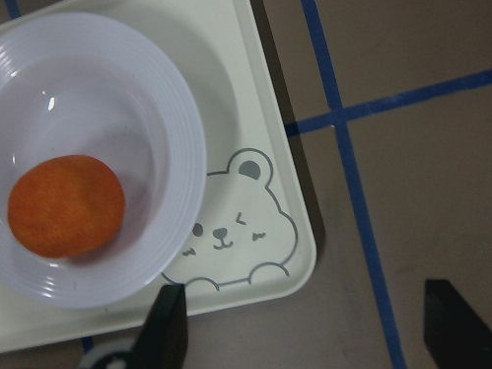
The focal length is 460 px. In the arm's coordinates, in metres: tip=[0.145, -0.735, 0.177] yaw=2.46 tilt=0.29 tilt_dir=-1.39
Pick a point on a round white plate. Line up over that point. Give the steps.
Round white plate: at (68, 83)
Spot straight below the gripper: (341, 229)
Error right in the image ~ -0.205 m
Error up in the image ~ 0.114 m
Image right, in the arm's axes = (cos(yaw), sin(yaw)) = (cos(2.46), sin(2.46)) = (-0.777, 0.630)
Image up, in the arm's axes = (-sin(yaw), cos(yaw)) = (-0.630, -0.777)
Move = error right * image right + error up * image up = -0.205 * (-0.777, 0.630) + 0.114 * (-0.630, -0.777) = (0.087, -0.218) m
Target = tip + move = (0.145, -0.735) + (0.087, -0.218) = (0.232, -0.953) m
Distance to move = sqrt(0.087**2 + (-0.218)**2) = 0.235 m
Lined up before the move (within 0.02 m)? 0.235 >= 0.02, so no
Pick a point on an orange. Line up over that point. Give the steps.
Orange: at (66, 203)
Spot straight below the gripper: (341, 229)
Error right in the image ~ -0.181 m
Error up in the image ~ 0.025 m
Image right, in the arm's axes = (cos(yaw), sin(yaw)) = (cos(2.46), sin(2.46)) = (-0.777, 0.630)
Image up, in the arm's axes = (-sin(yaw), cos(yaw)) = (-0.630, -0.777)
Move = error right * image right + error up * image up = -0.181 * (-0.777, 0.630) + 0.025 * (-0.630, -0.777) = (0.125, -0.133) m
Target = tip + move = (0.145, -0.735) + (0.125, -0.133) = (0.270, -0.868) m
Distance to move = sqrt(0.125**2 + (-0.133)**2) = 0.183 m
Lined up before the move (within 0.02 m)? 0.183 >= 0.02, so no
